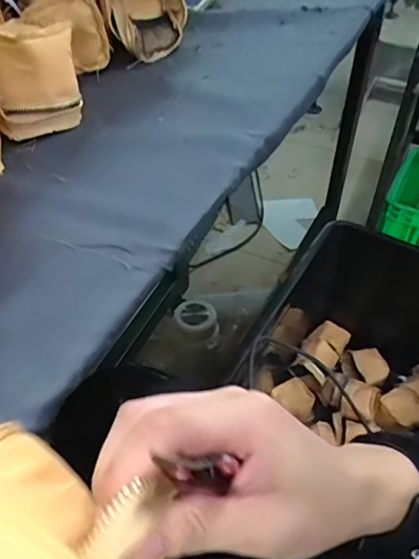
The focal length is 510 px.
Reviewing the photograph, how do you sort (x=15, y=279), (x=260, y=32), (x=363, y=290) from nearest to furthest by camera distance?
(x=15, y=279)
(x=260, y=32)
(x=363, y=290)

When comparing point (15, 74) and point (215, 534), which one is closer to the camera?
point (215, 534)

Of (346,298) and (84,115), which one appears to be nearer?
(84,115)

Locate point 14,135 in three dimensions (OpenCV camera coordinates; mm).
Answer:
(-167, -123, 441)

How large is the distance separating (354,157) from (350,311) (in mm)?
509

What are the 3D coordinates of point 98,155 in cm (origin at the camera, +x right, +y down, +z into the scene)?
(-9.2, -10.3, 42.8)

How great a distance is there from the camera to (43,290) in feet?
1.019

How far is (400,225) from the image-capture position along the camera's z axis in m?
1.039

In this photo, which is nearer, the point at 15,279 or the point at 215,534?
the point at 215,534

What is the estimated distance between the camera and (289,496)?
0.618 ft

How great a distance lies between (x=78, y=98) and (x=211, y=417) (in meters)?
0.373

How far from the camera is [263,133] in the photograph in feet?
1.443

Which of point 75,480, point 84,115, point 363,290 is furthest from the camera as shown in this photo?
point 363,290

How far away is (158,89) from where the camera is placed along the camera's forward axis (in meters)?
0.497

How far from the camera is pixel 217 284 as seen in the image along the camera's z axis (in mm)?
1382

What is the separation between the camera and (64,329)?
29.3cm

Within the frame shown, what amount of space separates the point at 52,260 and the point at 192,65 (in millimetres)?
302

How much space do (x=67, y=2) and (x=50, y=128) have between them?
0.416ft

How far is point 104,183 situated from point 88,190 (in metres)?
0.014

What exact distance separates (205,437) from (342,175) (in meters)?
1.162

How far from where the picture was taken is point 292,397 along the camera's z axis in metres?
1.053

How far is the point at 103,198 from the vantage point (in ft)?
1.256

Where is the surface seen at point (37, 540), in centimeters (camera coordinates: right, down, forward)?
(-5.5, 8.4, 16.1)
